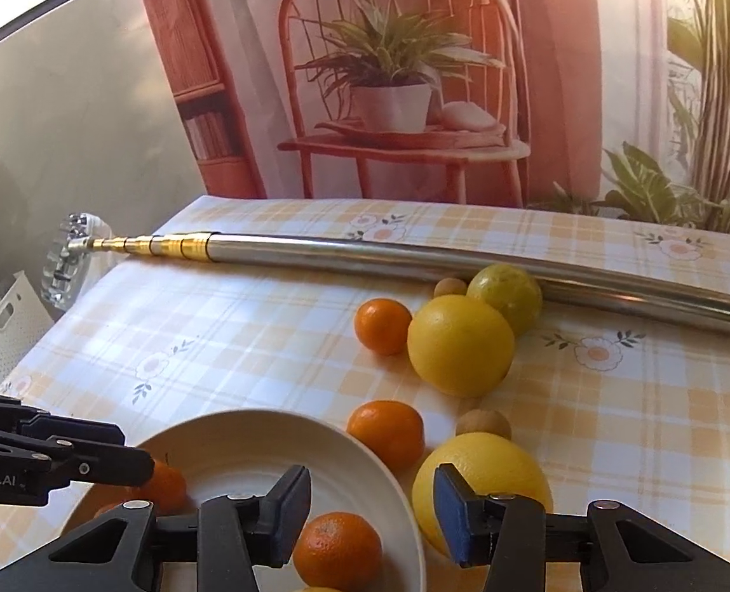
camera range to the spot at pixel [189, 545] (centimeters)	8
camera range to the spot at pixel [678, 367] (centimeters)	24
camera range to the spot at pixel [86, 175] (centimeters)	115
camera range to the spot at pixel [243, 179] (centimeters)	98
camera range to the spot at pixel [126, 169] (centimeters)	118
